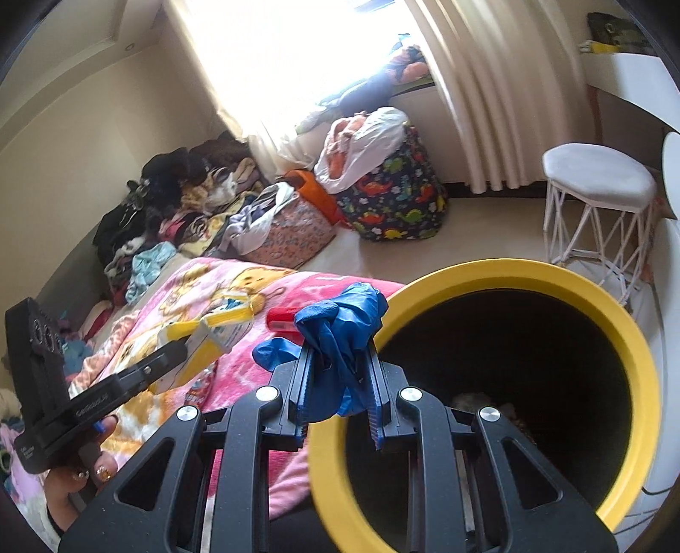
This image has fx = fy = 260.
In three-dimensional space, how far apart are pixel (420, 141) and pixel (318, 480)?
128.1 cm
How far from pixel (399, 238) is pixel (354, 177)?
41.1 cm
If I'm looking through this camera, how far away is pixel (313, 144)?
163.8 cm
